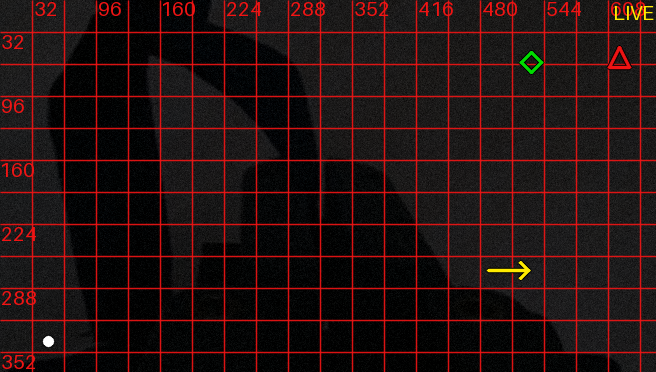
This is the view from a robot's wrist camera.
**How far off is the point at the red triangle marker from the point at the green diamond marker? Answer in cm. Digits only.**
3.9

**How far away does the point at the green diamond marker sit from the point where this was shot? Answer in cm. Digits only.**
25.3

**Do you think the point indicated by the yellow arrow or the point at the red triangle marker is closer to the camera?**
point indicated by the yellow arrow

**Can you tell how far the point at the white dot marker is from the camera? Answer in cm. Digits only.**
17.3

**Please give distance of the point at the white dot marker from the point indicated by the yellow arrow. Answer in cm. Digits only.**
15.5

